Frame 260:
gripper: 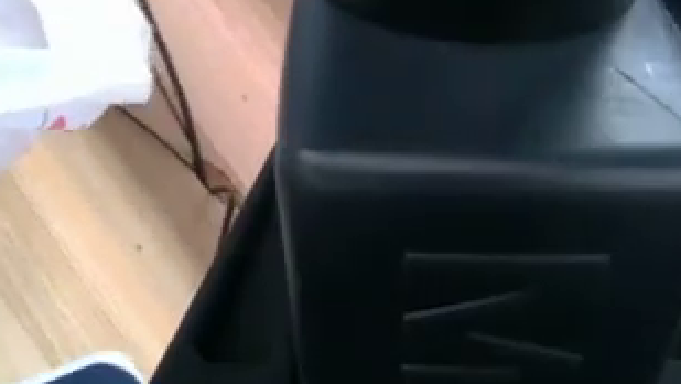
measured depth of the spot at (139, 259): 37.3 centimeters
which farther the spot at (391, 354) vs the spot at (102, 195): The spot at (102, 195)
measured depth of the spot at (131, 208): 40.0 centimeters
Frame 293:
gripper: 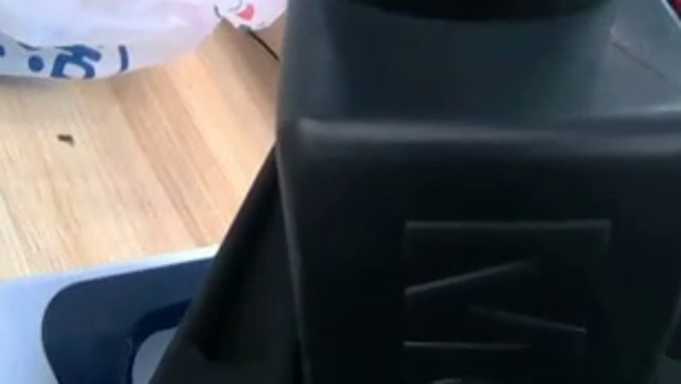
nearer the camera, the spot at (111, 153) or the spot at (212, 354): The spot at (212, 354)
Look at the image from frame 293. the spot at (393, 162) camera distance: 5.3 centimeters
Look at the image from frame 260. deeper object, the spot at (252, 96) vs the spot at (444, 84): The spot at (252, 96)
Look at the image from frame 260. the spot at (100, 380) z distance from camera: 19.4 centimeters
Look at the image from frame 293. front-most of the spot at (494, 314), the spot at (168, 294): The spot at (494, 314)
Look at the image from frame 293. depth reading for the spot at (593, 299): 6.0 centimeters
